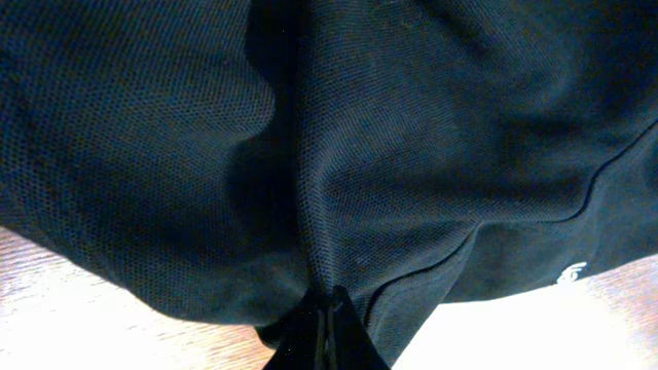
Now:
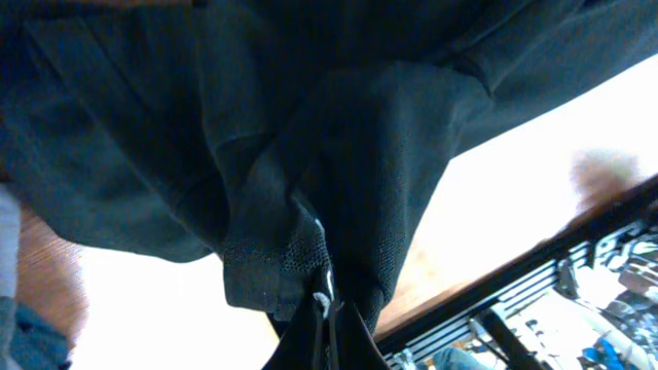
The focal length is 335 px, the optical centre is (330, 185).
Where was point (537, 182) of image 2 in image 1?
out of view
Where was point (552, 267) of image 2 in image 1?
out of view
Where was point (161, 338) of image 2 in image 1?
out of view
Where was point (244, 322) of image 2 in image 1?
out of view
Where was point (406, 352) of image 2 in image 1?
out of view
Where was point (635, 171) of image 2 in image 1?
out of view
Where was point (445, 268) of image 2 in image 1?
out of view
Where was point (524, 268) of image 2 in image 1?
out of view
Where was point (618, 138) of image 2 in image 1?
out of view
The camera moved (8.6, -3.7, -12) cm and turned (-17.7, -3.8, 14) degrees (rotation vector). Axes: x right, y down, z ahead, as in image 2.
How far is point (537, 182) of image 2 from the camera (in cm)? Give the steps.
In image 1: out of view, so can't triangulate
Depth ≈ 34.6 cm
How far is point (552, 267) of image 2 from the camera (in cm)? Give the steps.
In image 1: out of view, so can't triangulate
Depth ≈ 40.7 cm
